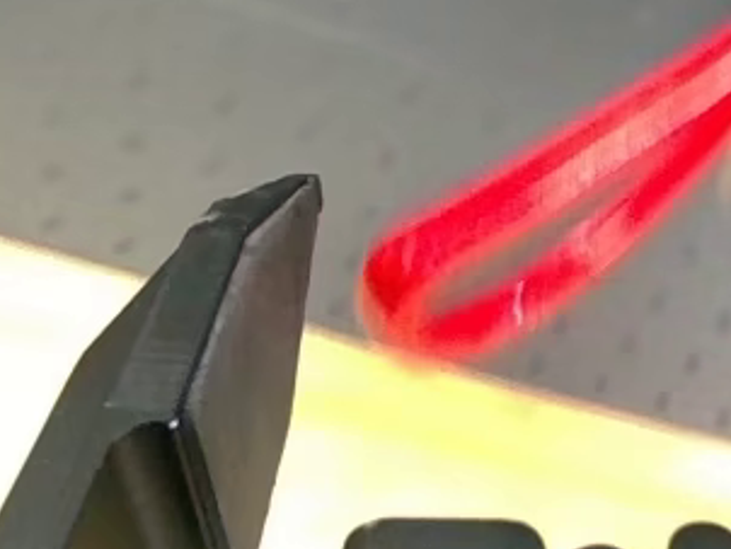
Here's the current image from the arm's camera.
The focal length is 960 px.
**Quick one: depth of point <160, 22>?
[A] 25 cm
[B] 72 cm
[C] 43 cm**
A

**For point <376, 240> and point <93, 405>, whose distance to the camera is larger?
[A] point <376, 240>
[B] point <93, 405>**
A

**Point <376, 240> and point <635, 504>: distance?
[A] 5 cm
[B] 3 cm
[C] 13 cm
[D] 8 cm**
C

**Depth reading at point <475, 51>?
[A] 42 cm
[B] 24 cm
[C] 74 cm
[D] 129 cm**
B

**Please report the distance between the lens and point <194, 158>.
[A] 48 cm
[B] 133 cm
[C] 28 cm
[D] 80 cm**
C

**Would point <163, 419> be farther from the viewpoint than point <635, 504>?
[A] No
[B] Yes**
A

